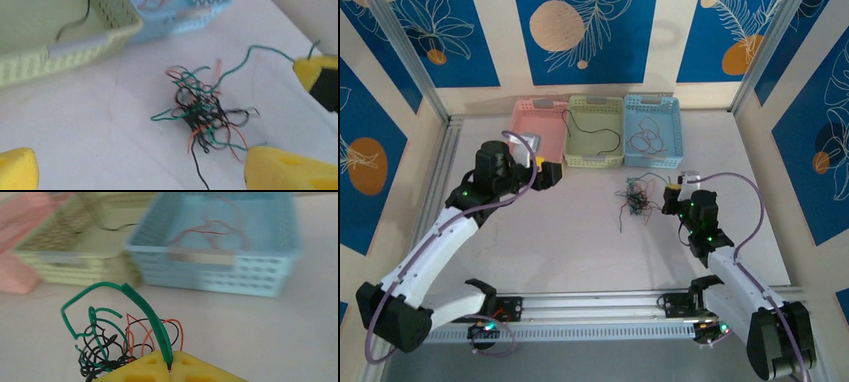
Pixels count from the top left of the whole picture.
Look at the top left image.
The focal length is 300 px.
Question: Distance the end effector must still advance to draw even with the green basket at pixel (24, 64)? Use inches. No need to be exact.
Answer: 9

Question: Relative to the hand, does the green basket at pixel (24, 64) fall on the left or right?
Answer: left

